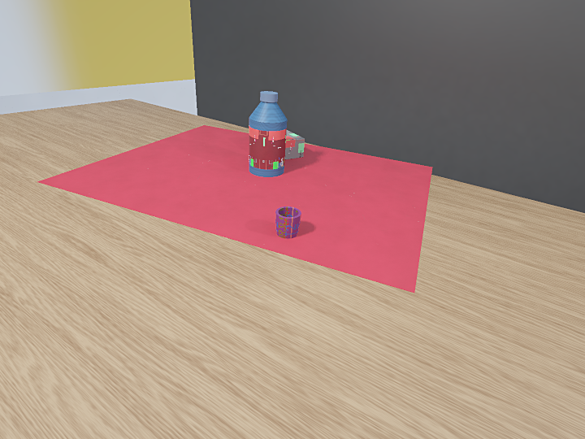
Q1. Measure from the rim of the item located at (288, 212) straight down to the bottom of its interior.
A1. around 1 inch

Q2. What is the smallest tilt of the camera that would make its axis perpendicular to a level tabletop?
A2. around 61°

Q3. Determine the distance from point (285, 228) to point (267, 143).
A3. around 8 inches

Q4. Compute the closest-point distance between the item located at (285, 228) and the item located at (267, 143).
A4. around 7 inches

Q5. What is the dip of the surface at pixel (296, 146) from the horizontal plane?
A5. around 90°

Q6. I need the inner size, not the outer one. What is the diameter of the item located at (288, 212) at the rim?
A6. around 1 inch

